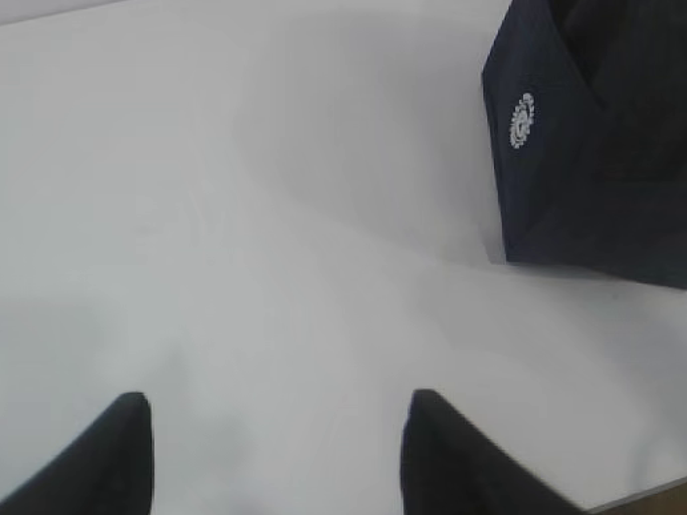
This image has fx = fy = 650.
For the TCP to aim directly at the small white round logo, the required in-plane correction is 0.17 m right and 0.01 m up.
Counting only the direction the gripper points, the small white round logo is ahead of the jaw tips by 0.34 m.
